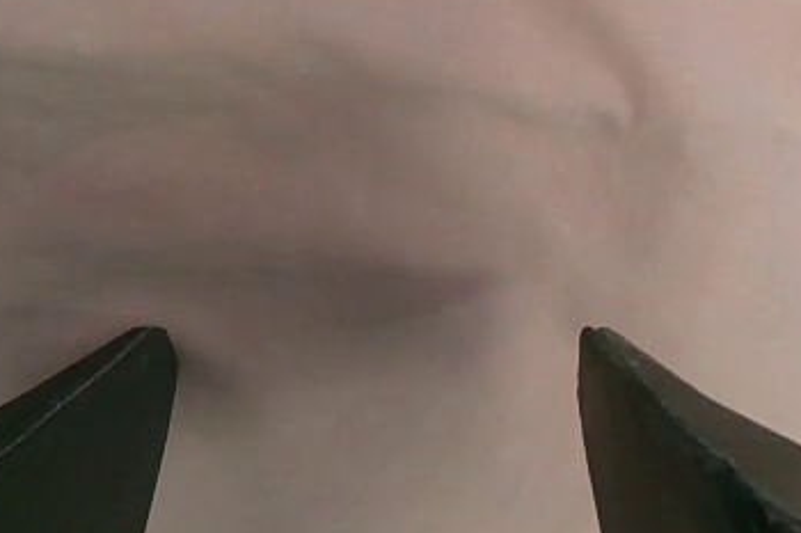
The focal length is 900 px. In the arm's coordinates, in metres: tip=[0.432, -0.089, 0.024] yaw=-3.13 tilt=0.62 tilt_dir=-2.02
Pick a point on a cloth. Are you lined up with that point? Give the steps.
Cloth: pixel (383, 17)
Going straight down, the gripper lands at: (350, 311)
Error right in the image ~ 0.006 m
Error up in the image ~ 0.053 m
Image right, in the arm's axes = (cos(yaw), sin(yaw)) = (cos(-3.13), sin(-3.13)) = (-1.000, -0.012)
Image up, in the arm's axes = (-sin(yaw), cos(yaw)) = (0.012, -1.000)
Move = error right * image right + error up * image up = 0.006 * (-1.000, -0.012) + 0.053 * (0.012, -1.000) = (-0.005, -0.053) m
Target = tip + move = (0.432, -0.089) + (-0.005, -0.053) = (0.427, -0.142) m
Distance to move = sqrt((-0.005)**2 + (-0.053)**2) = 0.053 m
Lined up (within 0.02 m)? 0.053 >= 0.02, so no
